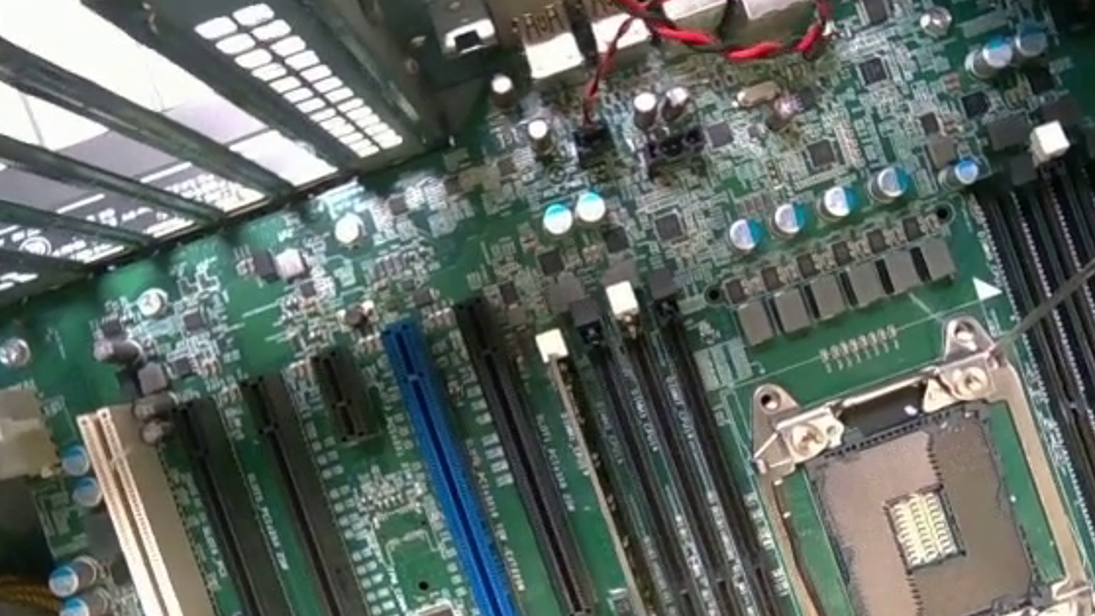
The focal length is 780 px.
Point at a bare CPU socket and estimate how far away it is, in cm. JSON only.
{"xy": [933, 534], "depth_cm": 21.2}
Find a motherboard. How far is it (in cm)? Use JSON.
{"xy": [365, 269], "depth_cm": 21.4}
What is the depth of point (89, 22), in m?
0.112
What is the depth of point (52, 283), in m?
0.210
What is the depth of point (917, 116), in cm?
21.1
